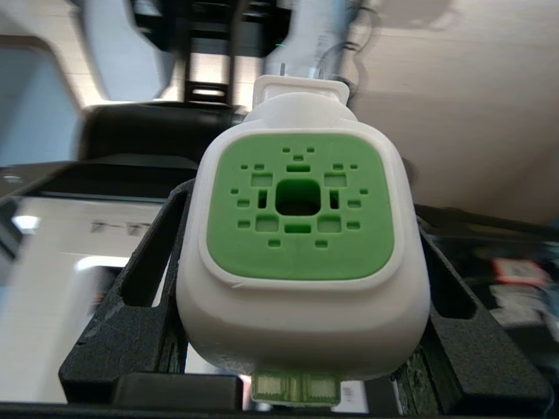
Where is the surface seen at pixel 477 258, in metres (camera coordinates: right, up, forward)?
(0.175, -0.043, 0.347)

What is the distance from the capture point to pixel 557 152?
1517 millimetres

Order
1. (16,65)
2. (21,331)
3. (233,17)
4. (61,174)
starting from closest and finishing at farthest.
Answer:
(21,331)
(61,174)
(233,17)
(16,65)

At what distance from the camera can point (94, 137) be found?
0.380 meters

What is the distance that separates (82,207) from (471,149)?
159.1 cm

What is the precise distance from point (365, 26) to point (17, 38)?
1033 millimetres

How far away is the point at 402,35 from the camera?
1.102 m

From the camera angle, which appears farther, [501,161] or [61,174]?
[501,161]

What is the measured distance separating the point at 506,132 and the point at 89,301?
62.61 inches

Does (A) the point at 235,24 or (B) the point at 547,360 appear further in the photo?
(A) the point at 235,24

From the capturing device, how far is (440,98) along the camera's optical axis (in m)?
1.327

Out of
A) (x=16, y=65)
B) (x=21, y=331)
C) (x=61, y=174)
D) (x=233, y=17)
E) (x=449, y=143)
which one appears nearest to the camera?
(x=21, y=331)

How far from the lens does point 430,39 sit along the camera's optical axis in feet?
3.658

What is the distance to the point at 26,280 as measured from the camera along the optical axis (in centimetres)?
27.1

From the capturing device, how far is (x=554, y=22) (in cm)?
106.5

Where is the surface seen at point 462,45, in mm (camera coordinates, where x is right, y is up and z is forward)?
(530, 478, 1131)

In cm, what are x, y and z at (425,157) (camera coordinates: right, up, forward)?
(61.0, 21.9, 162.9)

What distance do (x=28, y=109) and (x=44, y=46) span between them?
0.755ft

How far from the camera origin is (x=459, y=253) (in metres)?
0.343

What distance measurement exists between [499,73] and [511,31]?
0.157 m

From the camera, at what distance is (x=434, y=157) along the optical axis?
1.628m

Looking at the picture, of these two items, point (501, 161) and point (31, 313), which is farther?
point (501, 161)

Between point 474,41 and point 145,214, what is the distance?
1.156 metres
